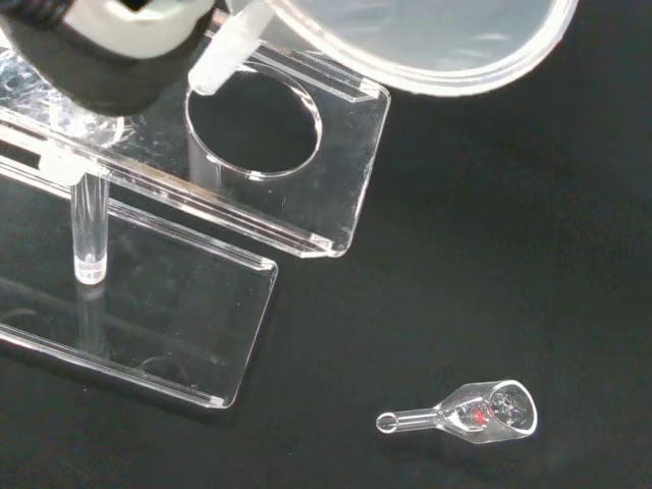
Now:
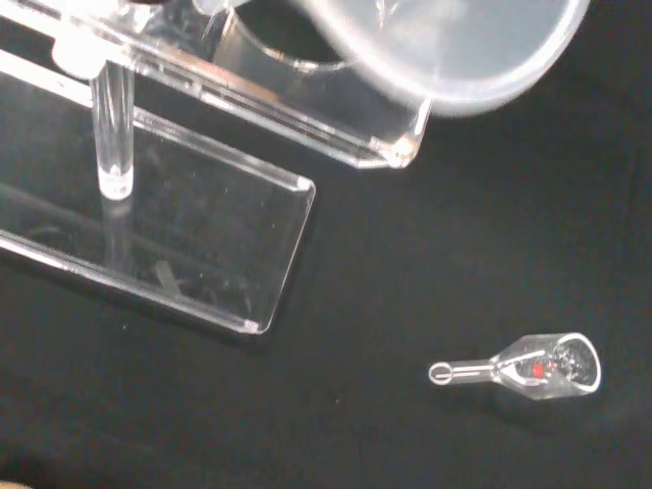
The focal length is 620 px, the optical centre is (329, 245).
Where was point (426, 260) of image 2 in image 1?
[375, 321]
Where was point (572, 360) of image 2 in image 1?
[510, 405]
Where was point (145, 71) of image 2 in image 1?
[119, 182]
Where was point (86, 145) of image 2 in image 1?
[63, 235]
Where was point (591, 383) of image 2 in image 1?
[528, 427]
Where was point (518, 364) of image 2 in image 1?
[460, 411]
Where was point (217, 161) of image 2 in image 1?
[182, 243]
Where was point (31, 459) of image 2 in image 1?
out of view
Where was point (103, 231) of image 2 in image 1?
[80, 312]
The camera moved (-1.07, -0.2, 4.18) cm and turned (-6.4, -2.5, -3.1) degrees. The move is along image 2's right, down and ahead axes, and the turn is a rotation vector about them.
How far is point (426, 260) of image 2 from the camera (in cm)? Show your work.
In image 1: (375, 321)
Lens distortion: small
Without the rotation = (375, 321) rotated by (6.4, 2.5, 3.1) degrees = (400, 255)
Shift in x = 400 - 426 = -26 px
Pixels from centre = 400 - 329 = 71 px
Depth = (focal length * move right - pixels from centre * move ahead) / shift = (620 * (-1.07) - 71 * 4.18) / (-26) = (-663.4 - 296.78) / (-26) = -960.18 / (-26) = 36.9 cm
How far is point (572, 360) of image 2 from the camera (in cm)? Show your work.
In image 1: (510, 405)
Lens distortion: small
Without the rotation = (510, 405) rotated by (6.4, 2.5, 3.1) degrees = (528, 345)
Shift in x = 528 - 572 = -44 px
Pixels from centre = 528 - 329 = 199 px
Depth = (focal length * move right - pixels from centre * move ahead) / shift = (620 * (-1.07) - 199 * 4.18) / (-44) = (-663.4 - 831.82) / (-44) = -1495.22 / (-44) = 34.0 cm
